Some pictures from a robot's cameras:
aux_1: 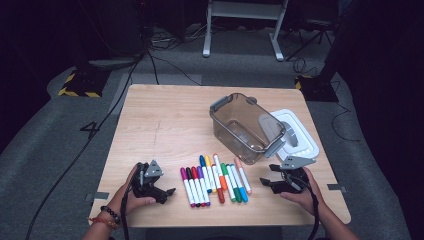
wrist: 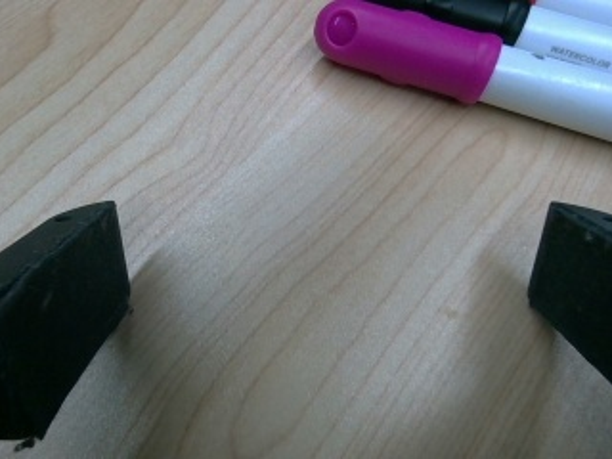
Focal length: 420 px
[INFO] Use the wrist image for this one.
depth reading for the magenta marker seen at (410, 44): 10.5cm
